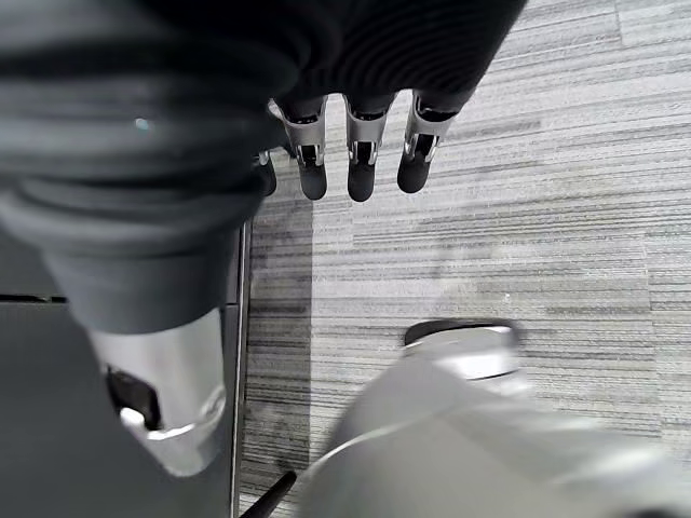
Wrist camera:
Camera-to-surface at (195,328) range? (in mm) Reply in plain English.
Estimated at 81 millimetres.
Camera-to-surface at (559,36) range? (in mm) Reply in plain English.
Estimated at 567 millimetres.
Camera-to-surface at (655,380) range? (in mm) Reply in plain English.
Estimated at 478 millimetres.
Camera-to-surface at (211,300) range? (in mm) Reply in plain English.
Estimated at 84 millimetres.
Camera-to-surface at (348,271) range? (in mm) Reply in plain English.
Estimated at 638 millimetres.
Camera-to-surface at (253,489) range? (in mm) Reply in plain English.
Estimated at 653 millimetres.
